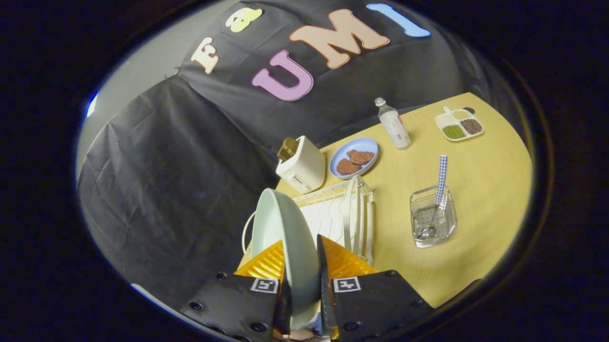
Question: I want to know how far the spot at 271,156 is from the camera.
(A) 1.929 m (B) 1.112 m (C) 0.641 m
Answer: B

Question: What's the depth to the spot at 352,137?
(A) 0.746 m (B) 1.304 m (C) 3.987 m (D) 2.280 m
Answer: A

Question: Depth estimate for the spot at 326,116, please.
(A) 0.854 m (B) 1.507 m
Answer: A

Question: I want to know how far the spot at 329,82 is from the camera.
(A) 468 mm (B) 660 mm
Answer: B

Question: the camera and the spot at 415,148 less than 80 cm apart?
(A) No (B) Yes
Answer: B

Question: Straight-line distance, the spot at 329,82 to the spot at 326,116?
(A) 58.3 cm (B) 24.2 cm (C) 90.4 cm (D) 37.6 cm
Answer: B

